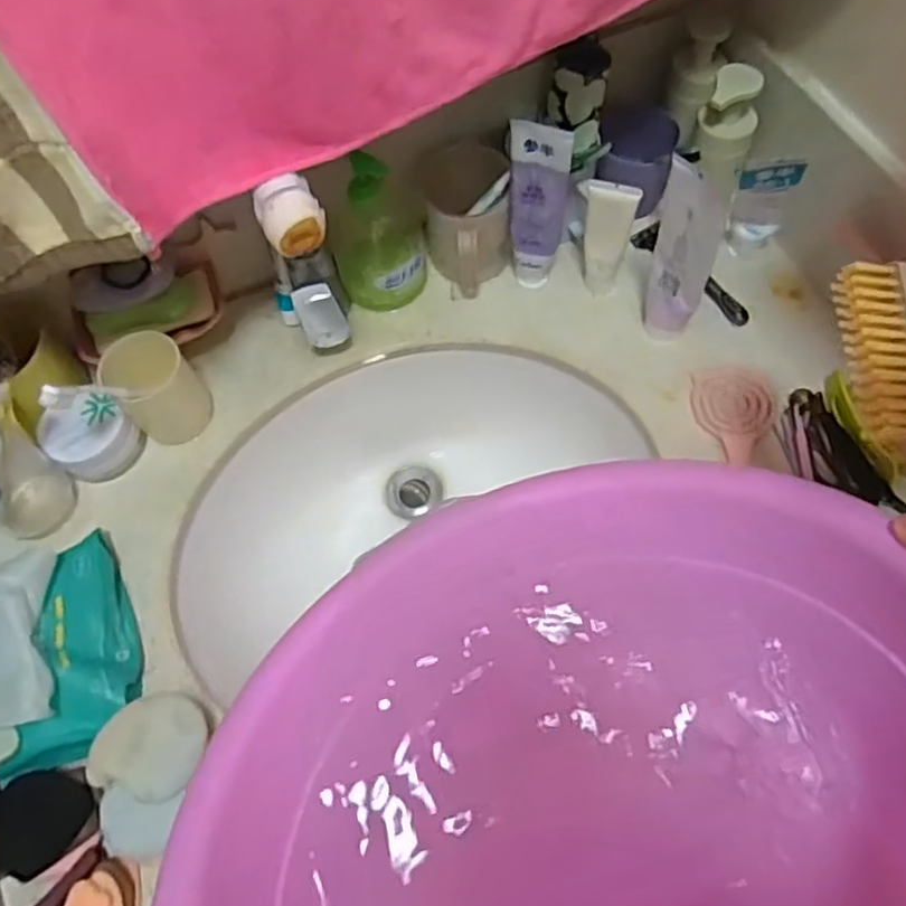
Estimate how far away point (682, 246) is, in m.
0.605
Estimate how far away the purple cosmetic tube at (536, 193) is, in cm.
67.7
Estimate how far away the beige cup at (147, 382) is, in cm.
64.5
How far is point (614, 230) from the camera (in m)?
0.673
